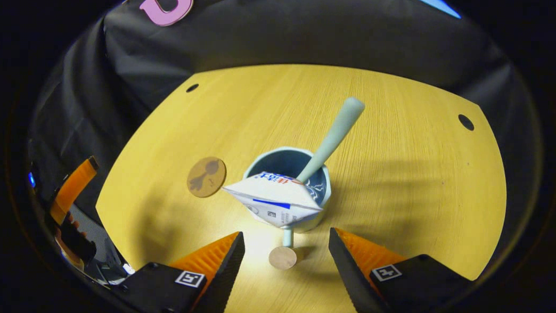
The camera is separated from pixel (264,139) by 11.8 in.
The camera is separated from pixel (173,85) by 26.6 in.
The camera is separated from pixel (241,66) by 21.0 in.
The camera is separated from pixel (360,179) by 8.5 in.
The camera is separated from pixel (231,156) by 11.7 in.
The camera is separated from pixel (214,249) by 4.0 in.
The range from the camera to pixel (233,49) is 18.1 in.
